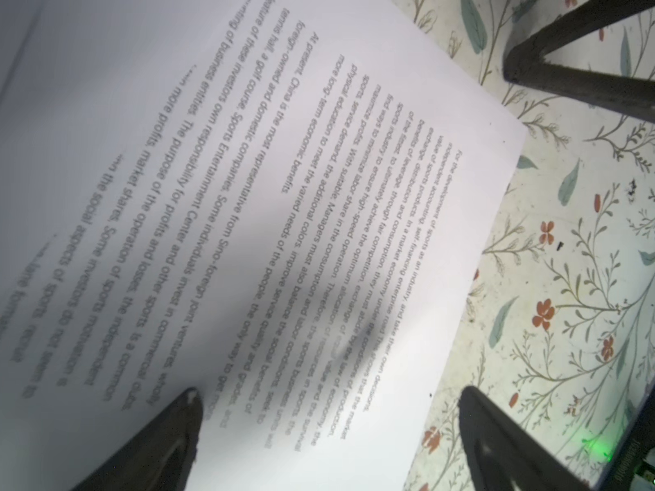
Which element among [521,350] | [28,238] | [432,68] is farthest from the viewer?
[521,350]

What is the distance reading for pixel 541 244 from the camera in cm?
16.3

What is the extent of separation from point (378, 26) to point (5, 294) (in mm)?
157

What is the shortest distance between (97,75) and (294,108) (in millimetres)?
61

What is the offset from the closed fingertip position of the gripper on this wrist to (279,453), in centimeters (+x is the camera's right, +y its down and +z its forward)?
(-1.9, 2.7, 1.6)

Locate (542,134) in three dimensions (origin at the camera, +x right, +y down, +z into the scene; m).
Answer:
(0.125, -0.060, 0.159)

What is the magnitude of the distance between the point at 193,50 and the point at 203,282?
0.241ft

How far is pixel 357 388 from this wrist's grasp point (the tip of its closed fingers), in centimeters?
3.2

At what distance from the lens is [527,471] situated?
0.06 metres

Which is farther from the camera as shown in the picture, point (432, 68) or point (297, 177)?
point (432, 68)

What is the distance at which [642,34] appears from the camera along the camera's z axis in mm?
193

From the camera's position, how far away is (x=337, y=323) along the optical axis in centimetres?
11.7

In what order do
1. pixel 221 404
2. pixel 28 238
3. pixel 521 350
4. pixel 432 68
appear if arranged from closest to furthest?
1. pixel 28 238
2. pixel 221 404
3. pixel 432 68
4. pixel 521 350

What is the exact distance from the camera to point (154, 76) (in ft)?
0.29

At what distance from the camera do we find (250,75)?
0.328ft

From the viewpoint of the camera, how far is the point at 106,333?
87 mm

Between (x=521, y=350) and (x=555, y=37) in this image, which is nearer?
(x=555, y=37)

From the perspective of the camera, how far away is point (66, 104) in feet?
0.27

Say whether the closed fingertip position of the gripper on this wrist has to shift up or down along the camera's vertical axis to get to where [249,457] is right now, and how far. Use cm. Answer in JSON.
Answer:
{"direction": "down", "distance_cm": 2.5}

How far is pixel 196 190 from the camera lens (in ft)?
0.31

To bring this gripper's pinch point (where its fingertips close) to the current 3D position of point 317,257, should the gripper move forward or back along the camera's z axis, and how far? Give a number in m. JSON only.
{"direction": "forward", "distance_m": 0.018}

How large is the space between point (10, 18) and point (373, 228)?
127 mm

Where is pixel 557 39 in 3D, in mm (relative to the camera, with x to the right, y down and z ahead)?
(111, -93, 132)

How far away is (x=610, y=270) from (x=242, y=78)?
0.26 meters

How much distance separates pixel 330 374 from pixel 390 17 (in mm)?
146

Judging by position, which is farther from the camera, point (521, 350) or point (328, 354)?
point (521, 350)

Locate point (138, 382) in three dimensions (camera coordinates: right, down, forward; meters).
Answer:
(-0.062, 0.042, 0.091)
